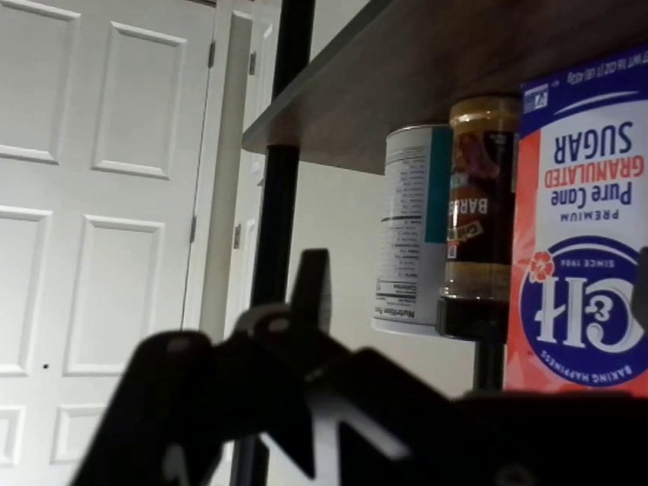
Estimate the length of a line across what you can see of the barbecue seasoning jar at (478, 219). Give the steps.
Physical size ≈ 13.3 cm
Opposite edges: (471, 338), (486, 96)
Apparent size = √((486 − 471)² + (338 − 96)²) = 242 px
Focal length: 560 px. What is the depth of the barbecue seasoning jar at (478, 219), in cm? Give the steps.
Distance = focal length × physical size ÷ apparent size = 560 × 13.3 ÷ 242 = 30.8 cm
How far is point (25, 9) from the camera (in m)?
2.11
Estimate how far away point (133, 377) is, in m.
0.10
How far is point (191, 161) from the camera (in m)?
2.34
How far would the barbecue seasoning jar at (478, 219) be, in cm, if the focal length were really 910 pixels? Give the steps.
Distance = focal length × physical size ÷ apparent size = 910 × 13.3 ÷ 242 = 50.0 cm
